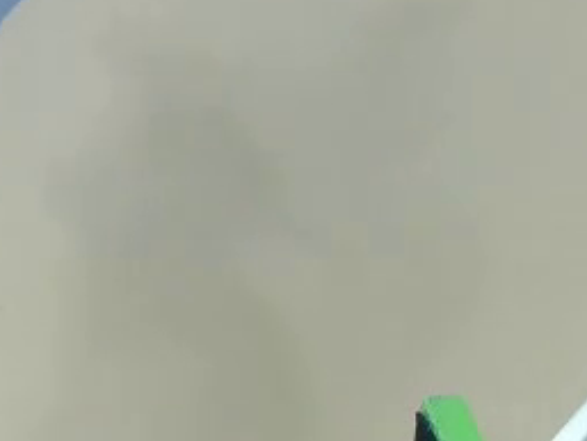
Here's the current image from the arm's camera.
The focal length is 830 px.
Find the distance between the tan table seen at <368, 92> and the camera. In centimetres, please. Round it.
67
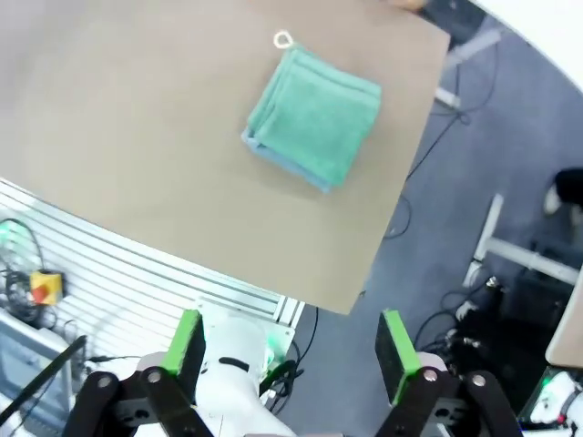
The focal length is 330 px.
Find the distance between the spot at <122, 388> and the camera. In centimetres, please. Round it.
9
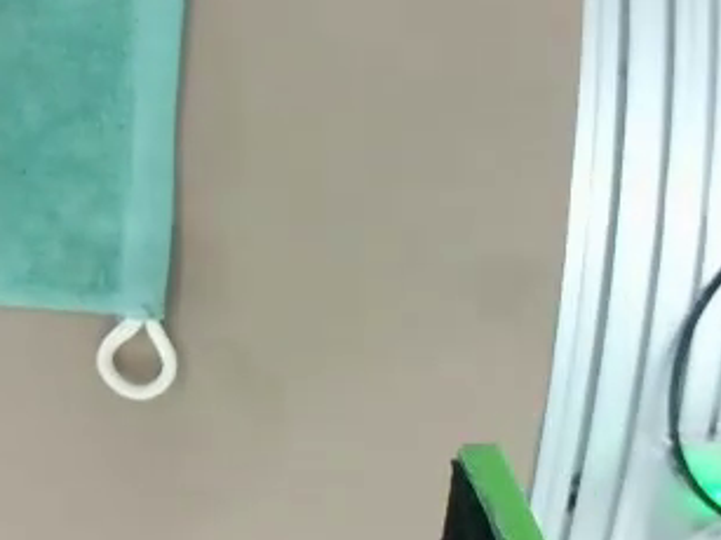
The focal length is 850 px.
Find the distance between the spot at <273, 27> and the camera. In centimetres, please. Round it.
29
